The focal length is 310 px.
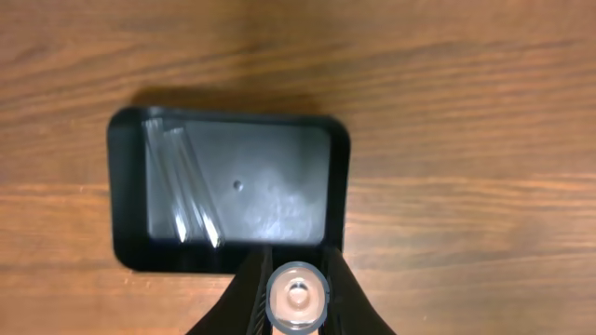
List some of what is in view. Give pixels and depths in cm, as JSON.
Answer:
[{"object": "test tube", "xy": [298, 297], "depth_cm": 7.2}]

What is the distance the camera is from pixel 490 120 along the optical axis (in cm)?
27.6

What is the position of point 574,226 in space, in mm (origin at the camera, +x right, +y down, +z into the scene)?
(267, 54, 292)

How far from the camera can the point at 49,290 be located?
286 millimetres

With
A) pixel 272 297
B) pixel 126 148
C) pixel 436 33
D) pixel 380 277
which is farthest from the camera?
pixel 380 277

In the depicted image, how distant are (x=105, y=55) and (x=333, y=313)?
29.2cm

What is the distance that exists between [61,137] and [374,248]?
30.1cm

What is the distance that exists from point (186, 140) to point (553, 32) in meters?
0.337

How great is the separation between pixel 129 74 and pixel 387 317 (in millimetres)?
329

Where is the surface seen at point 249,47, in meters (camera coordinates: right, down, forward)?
(-0.041, -0.105, 0.261)

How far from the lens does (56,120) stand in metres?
0.266

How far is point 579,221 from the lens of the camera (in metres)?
0.291

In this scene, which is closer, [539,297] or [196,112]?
[196,112]

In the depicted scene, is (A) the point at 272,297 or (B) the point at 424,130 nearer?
(A) the point at 272,297

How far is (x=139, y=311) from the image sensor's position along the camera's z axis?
0.955 ft

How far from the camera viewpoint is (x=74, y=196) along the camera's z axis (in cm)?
27.5

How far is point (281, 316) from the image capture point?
6.6cm

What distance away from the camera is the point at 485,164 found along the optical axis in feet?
0.922
